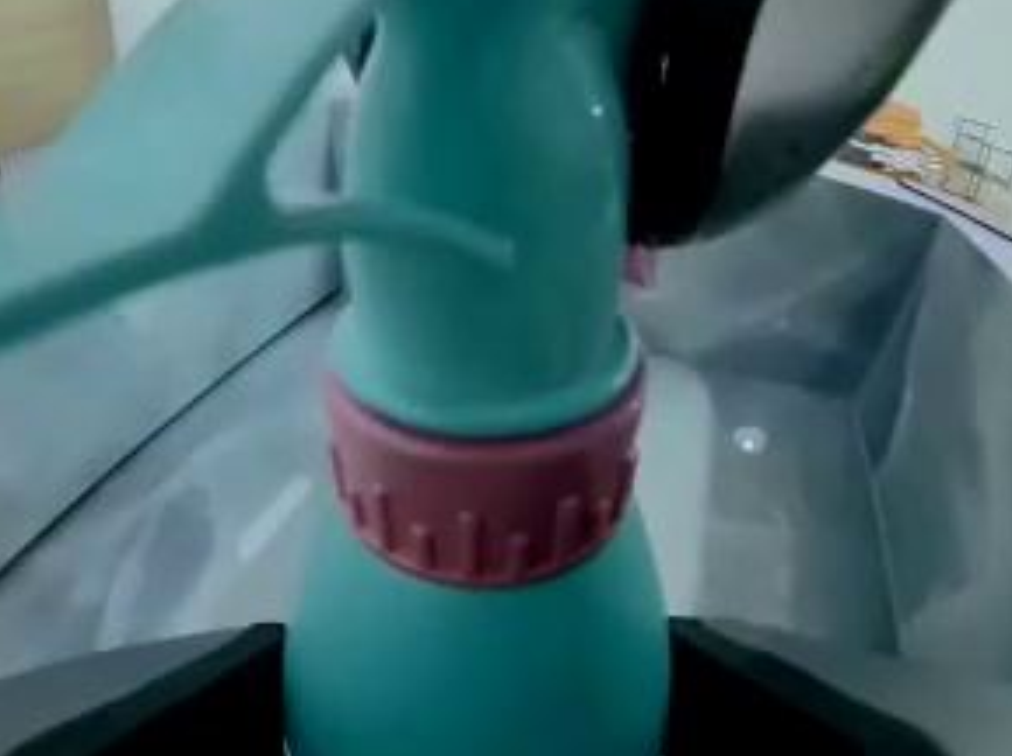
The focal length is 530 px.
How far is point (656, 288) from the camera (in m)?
0.297
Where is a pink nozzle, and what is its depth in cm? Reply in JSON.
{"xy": [453, 512], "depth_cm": 5.3}
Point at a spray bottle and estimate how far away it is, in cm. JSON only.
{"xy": [477, 635], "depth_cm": 5.6}
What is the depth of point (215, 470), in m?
0.237
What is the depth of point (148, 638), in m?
0.166
